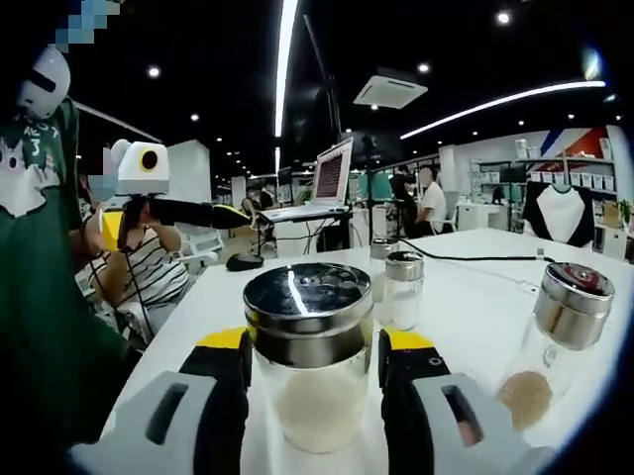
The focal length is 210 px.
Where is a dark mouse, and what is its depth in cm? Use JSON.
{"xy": [243, 261], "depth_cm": 48.9}
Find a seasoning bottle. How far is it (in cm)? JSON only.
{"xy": [403, 264], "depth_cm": 19.8}
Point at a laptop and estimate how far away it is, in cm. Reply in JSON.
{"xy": [329, 183], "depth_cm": 78.0}
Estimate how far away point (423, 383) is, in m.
0.05
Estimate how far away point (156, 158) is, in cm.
18.5
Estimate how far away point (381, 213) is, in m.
2.17
